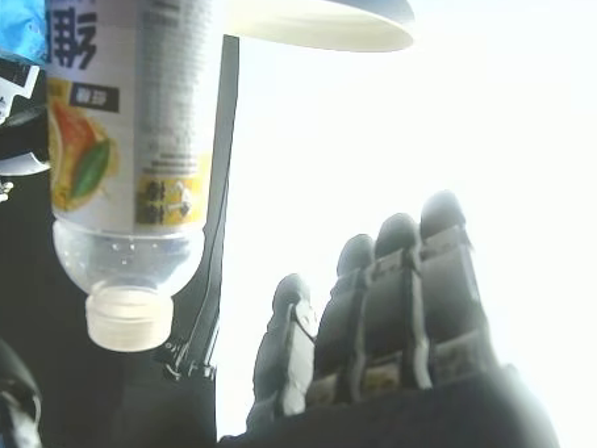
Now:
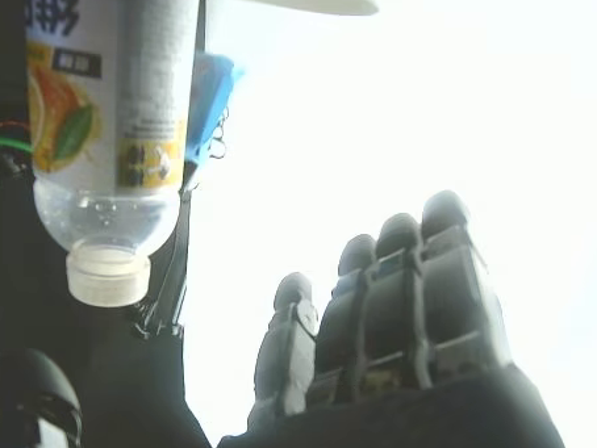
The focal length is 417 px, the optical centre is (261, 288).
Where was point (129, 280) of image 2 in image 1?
[151, 322]
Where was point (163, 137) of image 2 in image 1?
[185, 172]
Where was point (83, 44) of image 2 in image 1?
[100, 77]
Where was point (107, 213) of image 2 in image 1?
[125, 253]
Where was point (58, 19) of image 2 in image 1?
[75, 52]
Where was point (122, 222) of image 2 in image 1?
[142, 262]
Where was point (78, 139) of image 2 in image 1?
[95, 176]
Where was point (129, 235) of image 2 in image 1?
[150, 275]
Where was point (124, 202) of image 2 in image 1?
[143, 241]
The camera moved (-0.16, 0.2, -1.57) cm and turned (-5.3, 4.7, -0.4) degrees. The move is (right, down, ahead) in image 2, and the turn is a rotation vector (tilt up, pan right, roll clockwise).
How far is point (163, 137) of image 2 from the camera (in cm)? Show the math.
In image 1: (185, 172)
Lens distortion: small
With the camera's turn undone = (185, 172) rotated by (5.3, -4.7, 0.4) degrees = (147, 126)
Parallax in x = 147 - 163 = -16 px
Pixels from centre = 147 - 261 = -114 px
Depth = (focal length × move right - pixels from centre × move ahead) / parallax = (417 × (-0.16) - (-114) × (-1.57)) / (-16) = (-66.72 - 178.98) / (-16) = -245.7 / (-16) = 15.4 cm
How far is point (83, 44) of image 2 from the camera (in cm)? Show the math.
In image 1: (100, 77)
Lens distortion: too large to triangulate
Depth by eye ≈ 12.9 cm
